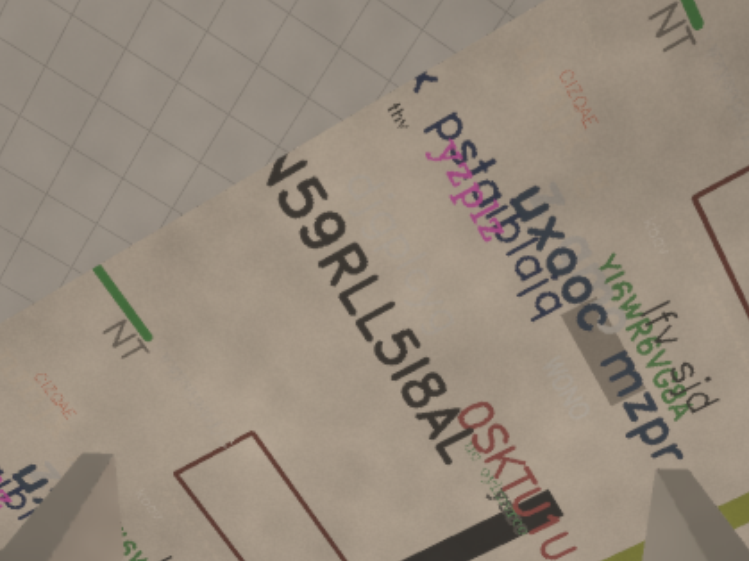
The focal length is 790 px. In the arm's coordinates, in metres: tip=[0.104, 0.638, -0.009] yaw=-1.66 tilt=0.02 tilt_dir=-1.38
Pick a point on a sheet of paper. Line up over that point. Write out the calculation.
Sheet of paper: pixel (530, 320)
Where the gripper would land: (381, 364)
Error right in the image ≈ 0.036 m
Error up in the image ≈ 0.013 m
Image right, in the arm's axes = (cos(yaw), sin(yaw)) = (cos(-1.66), sin(-1.66)) = (-0.089, -0.996)
Image up, in the arm's axes = (-sin(yaw), cos(yaw)) = (0.996, -0.089)
Move = error right * image right + error up * image up = 0.036 * (-0.089, -0.996) + 0.013 * (0.996, -0.089) = (0.010, -0.037) m
New position = tip + move = (0.104, 0.638) + (0.010, -0.037) = (0.114, 0.601) m
Distance to move = sqrt(0.010^2 + (-0.037)^2) = 0.038 m
Lined up already (within 0.02 m)? 0.038 >= 0.02, so no
